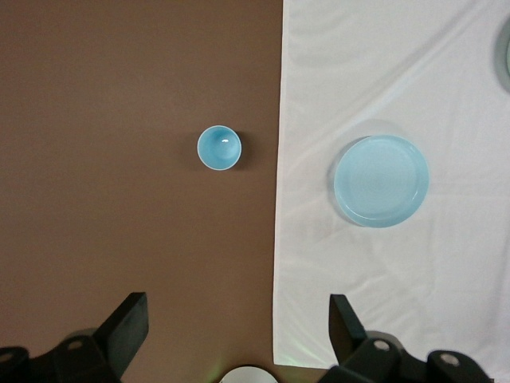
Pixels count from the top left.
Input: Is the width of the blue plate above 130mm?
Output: Yes.
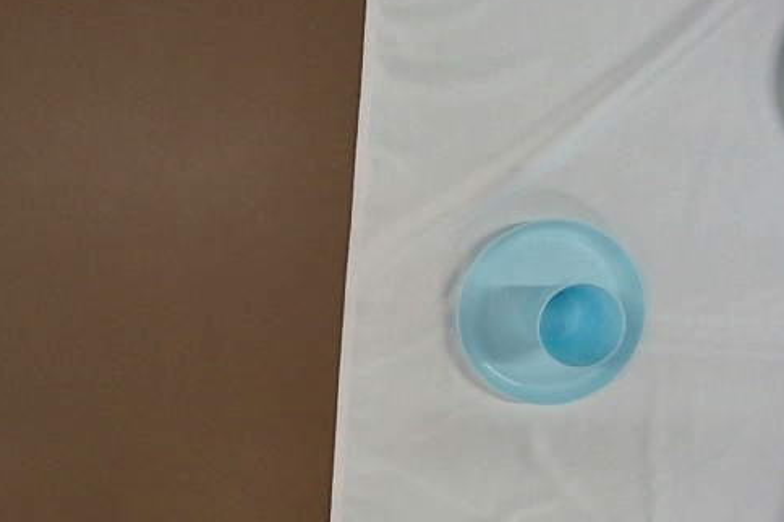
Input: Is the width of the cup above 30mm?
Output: Yes.
